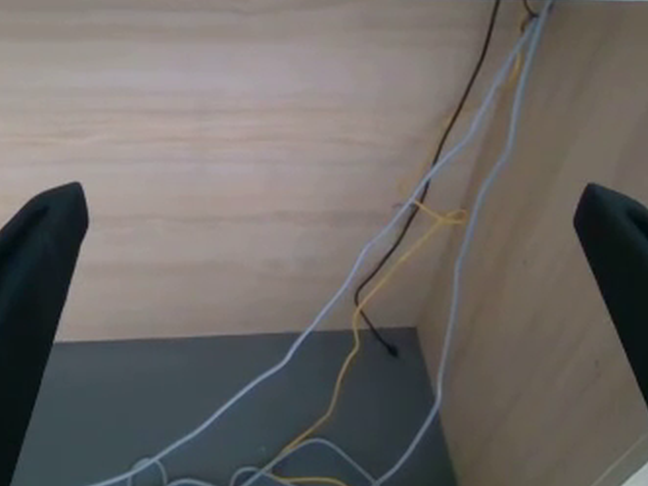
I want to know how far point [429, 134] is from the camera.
around 91.7 cm

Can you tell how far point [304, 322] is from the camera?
around 120.5 cm

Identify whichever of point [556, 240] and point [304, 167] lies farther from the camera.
point [304, 167]

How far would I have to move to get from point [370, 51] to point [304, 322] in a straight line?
around 56.0 cm

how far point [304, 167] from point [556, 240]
around 35.5 cm

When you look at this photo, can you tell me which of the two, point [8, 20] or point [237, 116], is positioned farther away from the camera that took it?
point [237, 116]

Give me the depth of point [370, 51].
around 80.9 cm

